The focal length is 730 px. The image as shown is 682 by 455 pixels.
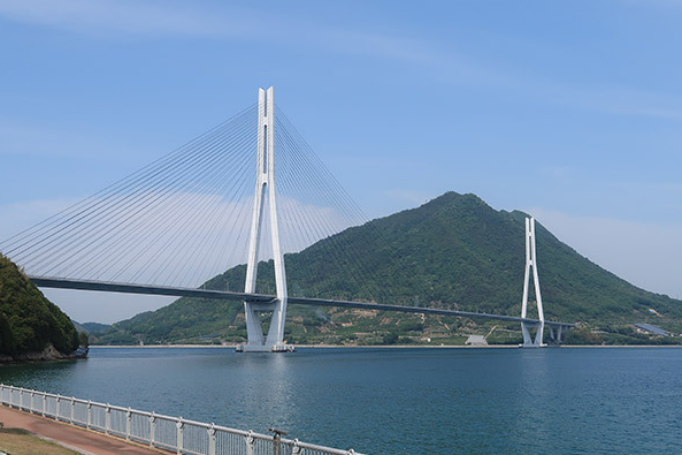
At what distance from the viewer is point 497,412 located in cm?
3658

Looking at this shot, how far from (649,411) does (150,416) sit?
29096mm

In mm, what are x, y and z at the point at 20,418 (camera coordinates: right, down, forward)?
(-10419, 6201, 23454)

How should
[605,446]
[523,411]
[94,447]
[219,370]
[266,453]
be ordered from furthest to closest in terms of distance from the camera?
1. [219,370]
2. [523,411]
3. [605,446]
4. [94,447]
5. [266,453]

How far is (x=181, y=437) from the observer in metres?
16.8

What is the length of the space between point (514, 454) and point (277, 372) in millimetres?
43280

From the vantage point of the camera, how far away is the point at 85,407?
71.8ft

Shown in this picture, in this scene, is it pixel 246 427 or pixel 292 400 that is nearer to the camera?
pixel 246 427

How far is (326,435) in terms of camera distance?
91.0 ft

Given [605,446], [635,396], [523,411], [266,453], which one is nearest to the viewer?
[266,453]

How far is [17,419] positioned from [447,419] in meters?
18.4

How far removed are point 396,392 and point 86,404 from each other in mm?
28659

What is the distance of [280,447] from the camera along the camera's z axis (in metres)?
13.3

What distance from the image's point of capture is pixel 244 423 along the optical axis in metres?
30.9

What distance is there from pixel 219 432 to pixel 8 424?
30.8 ft

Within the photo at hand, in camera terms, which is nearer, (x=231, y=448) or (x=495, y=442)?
(x=231, y=448)

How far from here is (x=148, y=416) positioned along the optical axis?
18.3 metres

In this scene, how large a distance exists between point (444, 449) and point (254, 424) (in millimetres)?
9123

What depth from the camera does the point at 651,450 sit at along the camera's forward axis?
25982 mm

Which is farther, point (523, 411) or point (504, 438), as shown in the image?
point (523, 411)

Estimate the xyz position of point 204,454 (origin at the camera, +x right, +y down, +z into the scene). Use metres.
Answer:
(-3.09, 5.12, 16.33)

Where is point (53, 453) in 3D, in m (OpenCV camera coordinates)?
(-6.13, 4.81, 15.40)

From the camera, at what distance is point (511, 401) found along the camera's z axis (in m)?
42.5
